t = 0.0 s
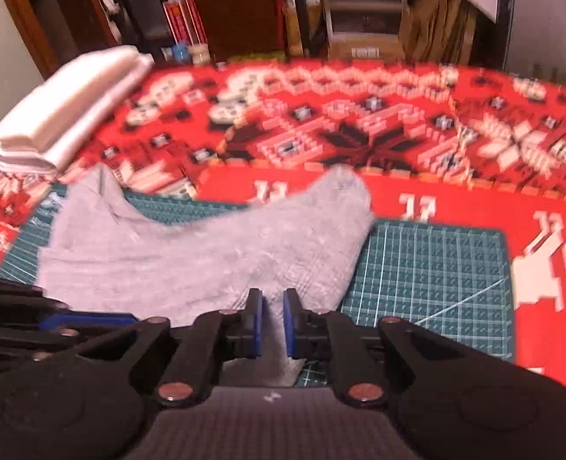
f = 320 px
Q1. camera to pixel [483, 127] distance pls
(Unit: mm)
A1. 263

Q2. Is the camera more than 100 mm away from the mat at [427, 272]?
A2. Yep

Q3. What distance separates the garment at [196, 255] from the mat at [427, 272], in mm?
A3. 147

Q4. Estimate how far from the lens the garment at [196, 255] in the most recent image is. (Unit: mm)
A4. 201

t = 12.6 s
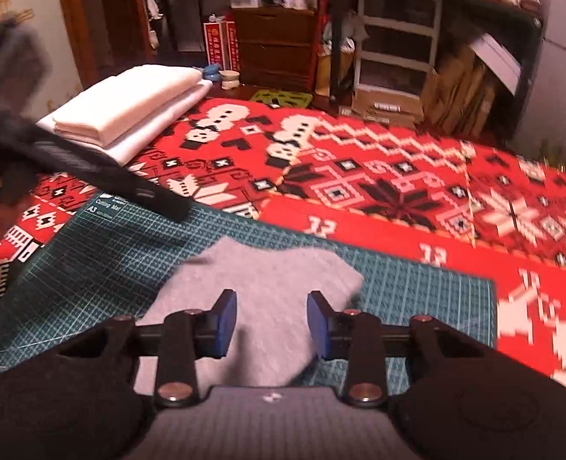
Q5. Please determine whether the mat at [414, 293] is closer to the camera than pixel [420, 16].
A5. Yep

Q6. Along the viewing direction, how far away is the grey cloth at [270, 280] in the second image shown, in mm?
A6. 229

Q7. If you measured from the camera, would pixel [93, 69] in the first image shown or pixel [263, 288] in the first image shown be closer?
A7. pixel [263, 288] in the first image shown

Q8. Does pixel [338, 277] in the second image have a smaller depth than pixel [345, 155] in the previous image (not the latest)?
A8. Yep

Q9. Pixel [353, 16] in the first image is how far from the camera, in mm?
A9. 1452

